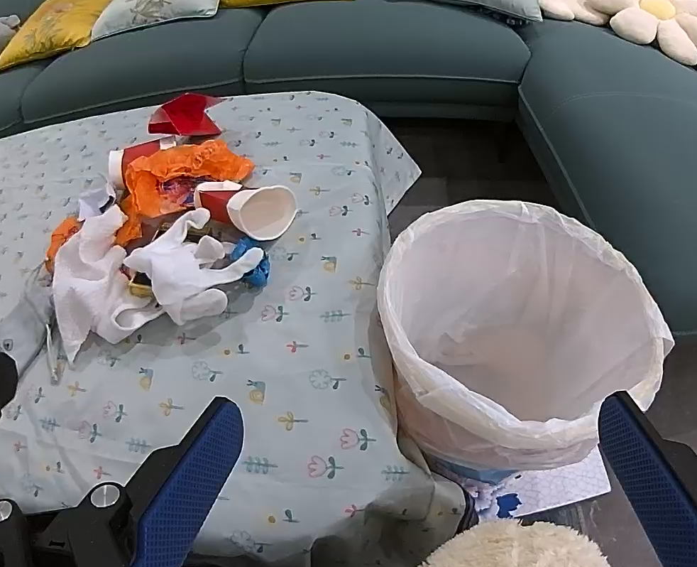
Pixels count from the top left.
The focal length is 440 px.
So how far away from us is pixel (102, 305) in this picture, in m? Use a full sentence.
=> From where the picture was taken, pixel (102, 305) is about 0.331 m away.
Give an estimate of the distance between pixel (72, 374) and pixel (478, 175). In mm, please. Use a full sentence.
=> Pixel (478, 175) lies at a distance from pixel (72, 374) of about 1123 mm.
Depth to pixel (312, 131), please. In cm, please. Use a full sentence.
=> The distance from the camera to pixel (312, 131) is 54.2 cm.
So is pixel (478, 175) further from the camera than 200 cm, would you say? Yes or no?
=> No.
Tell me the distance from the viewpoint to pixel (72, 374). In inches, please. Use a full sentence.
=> Seen from the camera, pixel (72, 374) lies at a depth of 12.8 in.
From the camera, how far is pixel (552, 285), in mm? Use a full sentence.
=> Looking through the camera, pixel (552, 285) is about 442 mm away.
